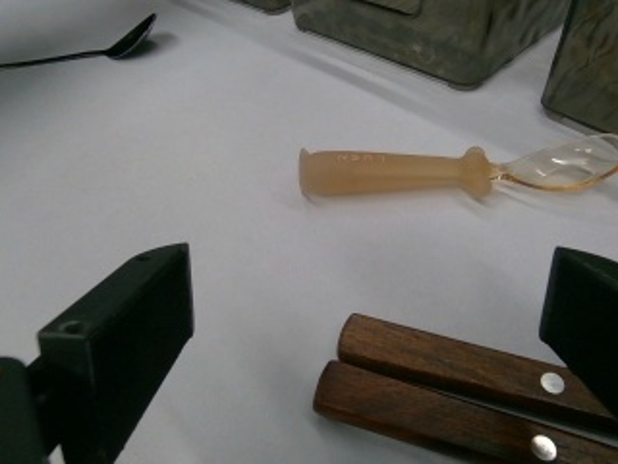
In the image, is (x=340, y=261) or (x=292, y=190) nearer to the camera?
(x=340, y=261)

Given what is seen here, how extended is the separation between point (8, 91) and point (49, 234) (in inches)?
6.95

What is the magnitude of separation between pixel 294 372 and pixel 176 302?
0.07 m

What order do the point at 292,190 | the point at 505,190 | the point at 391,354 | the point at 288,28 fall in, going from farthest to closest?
the point at 288,28
the point at 292,190
the point at 505,190
the point at 391,354

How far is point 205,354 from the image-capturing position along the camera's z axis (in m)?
0.15

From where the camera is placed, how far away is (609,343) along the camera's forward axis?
0.07 metres

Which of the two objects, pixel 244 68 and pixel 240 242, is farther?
pixel 244 68

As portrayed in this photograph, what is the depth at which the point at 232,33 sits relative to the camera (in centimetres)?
31.2

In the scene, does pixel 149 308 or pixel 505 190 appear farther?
pixel 505 190

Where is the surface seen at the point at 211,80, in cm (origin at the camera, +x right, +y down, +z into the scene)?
(-6.2, -9.7, 27.1)

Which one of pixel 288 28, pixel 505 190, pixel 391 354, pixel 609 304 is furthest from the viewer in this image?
pixel 288 28

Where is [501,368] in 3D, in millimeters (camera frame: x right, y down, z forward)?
(55, 39, 117)

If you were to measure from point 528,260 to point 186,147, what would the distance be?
17.4cm

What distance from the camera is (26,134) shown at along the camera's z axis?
266mm

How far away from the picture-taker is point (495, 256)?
0.497 feet

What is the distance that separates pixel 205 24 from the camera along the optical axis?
0.33m

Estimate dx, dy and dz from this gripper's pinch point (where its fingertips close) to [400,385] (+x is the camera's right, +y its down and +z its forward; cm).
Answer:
(1.3, 3.7, 0.6)

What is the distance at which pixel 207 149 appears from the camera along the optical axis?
0.731 ft

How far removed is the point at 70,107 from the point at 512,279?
28.1 centimetres

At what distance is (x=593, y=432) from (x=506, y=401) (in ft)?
0.07

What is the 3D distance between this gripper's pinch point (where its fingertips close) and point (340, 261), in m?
0.05

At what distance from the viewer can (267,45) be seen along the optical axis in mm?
290

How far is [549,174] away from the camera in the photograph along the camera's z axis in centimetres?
16.9

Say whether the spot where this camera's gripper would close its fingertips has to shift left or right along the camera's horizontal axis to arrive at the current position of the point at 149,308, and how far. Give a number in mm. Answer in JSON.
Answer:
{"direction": "left", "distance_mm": 40}

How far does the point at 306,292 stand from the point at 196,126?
5.22 inches

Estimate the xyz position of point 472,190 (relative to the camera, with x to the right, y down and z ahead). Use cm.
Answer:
(6.7, -1.7, 17.0)

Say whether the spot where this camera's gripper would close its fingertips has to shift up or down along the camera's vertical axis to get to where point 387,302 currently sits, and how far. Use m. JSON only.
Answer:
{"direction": "down", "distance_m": 0.018}
